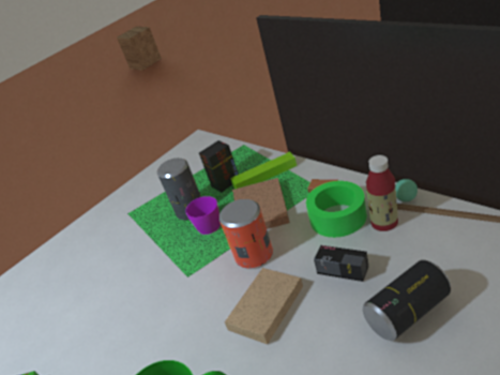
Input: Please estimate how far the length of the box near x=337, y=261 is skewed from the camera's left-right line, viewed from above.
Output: 26°.
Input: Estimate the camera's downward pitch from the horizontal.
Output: 35°.
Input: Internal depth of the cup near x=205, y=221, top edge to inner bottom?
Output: 48 mm.
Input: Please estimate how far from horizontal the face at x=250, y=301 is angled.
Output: 0°.
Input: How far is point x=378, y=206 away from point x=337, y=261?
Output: 130 mm.
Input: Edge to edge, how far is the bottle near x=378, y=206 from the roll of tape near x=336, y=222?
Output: 10 mm.
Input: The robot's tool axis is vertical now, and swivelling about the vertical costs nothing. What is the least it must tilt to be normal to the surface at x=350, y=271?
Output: 90°.
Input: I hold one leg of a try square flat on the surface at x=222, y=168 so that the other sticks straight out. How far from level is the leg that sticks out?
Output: 0°.
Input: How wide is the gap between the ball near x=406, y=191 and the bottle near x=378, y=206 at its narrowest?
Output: 28 mm.
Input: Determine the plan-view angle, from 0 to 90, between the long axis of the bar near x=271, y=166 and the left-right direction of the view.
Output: 22°.
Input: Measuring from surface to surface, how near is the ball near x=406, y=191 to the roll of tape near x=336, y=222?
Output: 58 mm.
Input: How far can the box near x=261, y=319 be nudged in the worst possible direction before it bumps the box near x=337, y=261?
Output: 34 mm.
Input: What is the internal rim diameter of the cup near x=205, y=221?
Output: 63 mm.
